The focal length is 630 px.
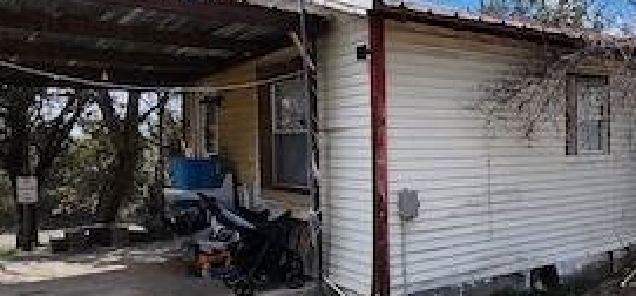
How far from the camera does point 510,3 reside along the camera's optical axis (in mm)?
18319

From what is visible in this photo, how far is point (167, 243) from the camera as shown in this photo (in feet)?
33.3

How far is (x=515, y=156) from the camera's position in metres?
6.14

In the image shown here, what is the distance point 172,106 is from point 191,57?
5.32m

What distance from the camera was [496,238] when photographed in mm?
6032

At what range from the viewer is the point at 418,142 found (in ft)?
18.4

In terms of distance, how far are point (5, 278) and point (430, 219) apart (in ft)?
16.3

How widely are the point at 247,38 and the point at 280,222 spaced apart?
1.92m

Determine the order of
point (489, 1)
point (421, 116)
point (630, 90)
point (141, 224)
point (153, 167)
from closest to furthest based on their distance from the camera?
point (421, 116), point (630, 90), point (141, 224), point (153, 167), point (489, 1)

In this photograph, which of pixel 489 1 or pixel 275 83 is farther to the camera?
pixel 489 1

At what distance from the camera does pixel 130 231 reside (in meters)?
10.4

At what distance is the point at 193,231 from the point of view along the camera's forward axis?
7928 millimetres

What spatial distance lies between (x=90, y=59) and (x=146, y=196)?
461cm

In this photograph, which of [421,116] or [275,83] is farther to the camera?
[275,83]

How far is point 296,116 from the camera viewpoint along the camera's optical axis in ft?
23.4

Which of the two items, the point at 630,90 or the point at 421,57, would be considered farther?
the point at 630,90

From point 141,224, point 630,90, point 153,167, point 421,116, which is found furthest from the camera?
point 153,167

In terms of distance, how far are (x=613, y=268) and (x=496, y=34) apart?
3.27m

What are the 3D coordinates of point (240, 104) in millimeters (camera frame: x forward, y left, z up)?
(8421, 882, 526)

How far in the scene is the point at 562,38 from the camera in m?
6.09

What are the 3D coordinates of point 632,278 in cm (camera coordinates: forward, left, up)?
(639, -350, -146)

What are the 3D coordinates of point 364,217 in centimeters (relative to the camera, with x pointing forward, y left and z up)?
(568, -45, -62)

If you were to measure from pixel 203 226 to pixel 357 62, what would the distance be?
3.28m
